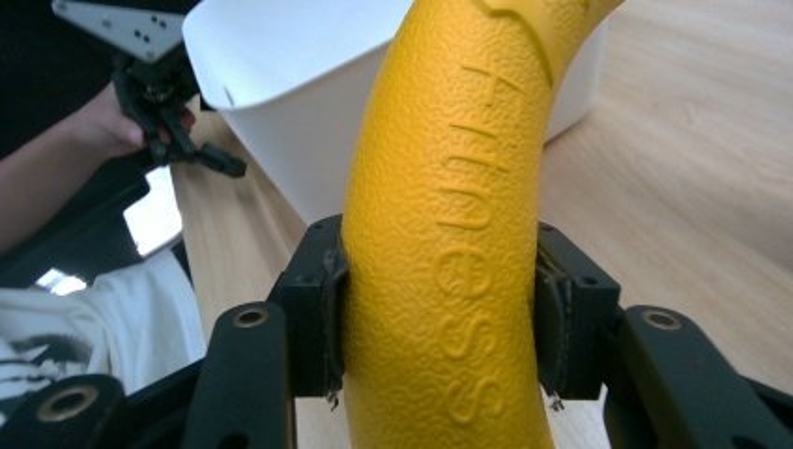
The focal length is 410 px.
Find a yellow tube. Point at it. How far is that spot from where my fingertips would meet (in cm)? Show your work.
Where the fingertips would meet: at (427, 247), depth ≈ 11.2 cm
Yellow tube: at (438, 227), depth ≈ 7.4 cm
Ahead = object depth − fingertip depth = 7.4 − 11.2 = -3.8 cm
Right of the fingertips ≈ -0.1 cm
Down from the fingertips ≈ -0.6 cm
Distance = √(ahead² + right² + down²) = √((-3.8)² + (-0.1)² + (-0.6)²) = 3.8 cm
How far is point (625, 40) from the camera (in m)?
0.367
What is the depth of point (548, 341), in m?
0.078
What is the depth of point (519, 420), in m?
0.074
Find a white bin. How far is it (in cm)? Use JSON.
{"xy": [285, 55], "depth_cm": 34.6}
